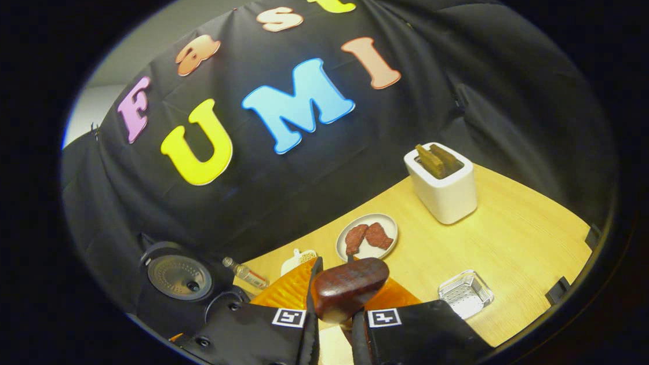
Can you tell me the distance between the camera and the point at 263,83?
1.895 feet

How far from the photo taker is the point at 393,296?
0.265 feet

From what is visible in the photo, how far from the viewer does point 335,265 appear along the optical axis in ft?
1.72

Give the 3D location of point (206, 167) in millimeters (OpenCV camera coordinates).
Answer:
(-477, -70, 638)

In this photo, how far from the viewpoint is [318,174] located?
0.72m

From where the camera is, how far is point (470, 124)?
0.62 meters

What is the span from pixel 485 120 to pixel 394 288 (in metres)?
0.89

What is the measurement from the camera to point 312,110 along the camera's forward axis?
2.087ft

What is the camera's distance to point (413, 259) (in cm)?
39.8

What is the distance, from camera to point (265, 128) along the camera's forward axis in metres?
0.64

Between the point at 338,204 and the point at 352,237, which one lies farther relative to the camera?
the point at 338,204

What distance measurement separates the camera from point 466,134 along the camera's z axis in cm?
65.9

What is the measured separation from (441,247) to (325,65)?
31.16 inches

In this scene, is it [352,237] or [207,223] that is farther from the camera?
[207,223]

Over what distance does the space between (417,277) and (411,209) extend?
26.5 cm

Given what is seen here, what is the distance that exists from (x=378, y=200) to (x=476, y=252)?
434 millimetres

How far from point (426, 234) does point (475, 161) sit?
0.58 m

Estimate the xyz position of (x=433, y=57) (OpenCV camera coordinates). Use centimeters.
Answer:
(49.9, -66.9, 55.7)

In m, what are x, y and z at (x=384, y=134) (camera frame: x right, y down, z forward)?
(0.241, -0.220, 0.701)

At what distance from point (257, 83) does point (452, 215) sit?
80.1 cm

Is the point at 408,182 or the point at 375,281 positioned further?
the point at 408,182
